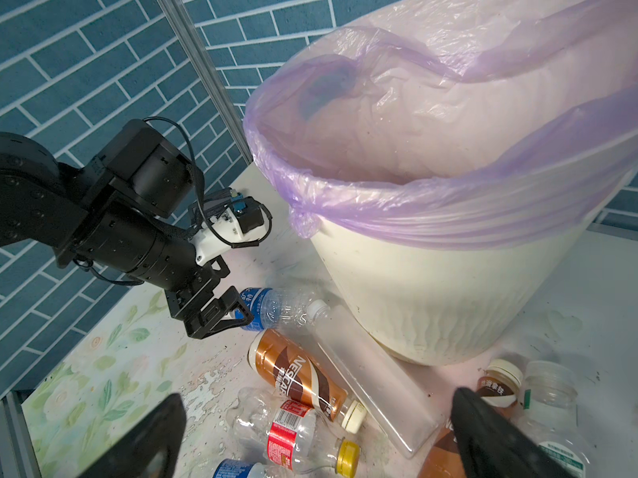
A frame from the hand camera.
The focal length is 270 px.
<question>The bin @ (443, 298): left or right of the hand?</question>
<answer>right</answer>
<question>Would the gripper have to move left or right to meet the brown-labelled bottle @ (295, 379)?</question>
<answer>left</answer>
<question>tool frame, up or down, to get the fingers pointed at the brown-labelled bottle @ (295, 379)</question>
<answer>down</answer>
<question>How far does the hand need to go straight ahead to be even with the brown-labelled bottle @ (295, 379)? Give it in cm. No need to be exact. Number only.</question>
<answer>17</answer>
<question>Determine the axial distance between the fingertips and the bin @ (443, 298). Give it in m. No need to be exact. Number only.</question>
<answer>0.09</answer>
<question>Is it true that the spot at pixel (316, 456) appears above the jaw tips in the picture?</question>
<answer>no</answer>
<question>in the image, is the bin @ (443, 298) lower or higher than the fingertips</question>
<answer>higher</answer>
